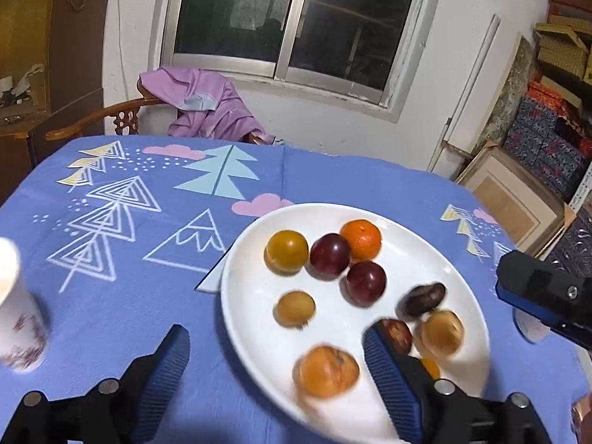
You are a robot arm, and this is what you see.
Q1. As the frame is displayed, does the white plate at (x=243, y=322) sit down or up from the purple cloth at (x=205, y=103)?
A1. down

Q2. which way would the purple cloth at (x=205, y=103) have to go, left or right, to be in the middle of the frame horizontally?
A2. right

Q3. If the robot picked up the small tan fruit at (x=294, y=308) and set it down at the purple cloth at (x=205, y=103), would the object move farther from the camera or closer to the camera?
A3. farther

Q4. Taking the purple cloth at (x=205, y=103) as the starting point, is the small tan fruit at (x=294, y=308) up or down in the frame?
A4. down

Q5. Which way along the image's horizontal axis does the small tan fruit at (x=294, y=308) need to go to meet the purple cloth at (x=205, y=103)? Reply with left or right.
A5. left

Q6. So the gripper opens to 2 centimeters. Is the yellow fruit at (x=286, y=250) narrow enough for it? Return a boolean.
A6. false

